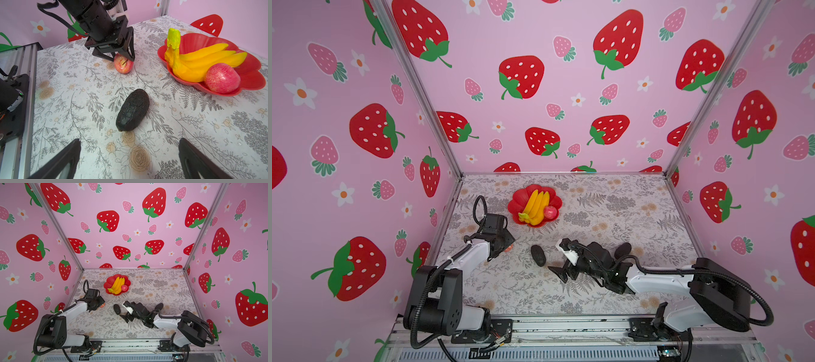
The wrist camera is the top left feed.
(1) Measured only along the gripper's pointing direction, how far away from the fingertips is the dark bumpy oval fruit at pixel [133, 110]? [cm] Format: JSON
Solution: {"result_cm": 8.8}
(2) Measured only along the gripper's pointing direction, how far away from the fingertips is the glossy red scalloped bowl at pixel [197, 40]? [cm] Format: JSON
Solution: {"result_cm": 32.1}
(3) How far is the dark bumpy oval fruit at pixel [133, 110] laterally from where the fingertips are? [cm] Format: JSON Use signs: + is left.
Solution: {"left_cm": -0.9}
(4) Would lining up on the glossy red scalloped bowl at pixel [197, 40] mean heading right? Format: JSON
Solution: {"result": true}
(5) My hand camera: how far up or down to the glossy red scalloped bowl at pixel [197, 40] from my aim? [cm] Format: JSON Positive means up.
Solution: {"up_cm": 6.5}
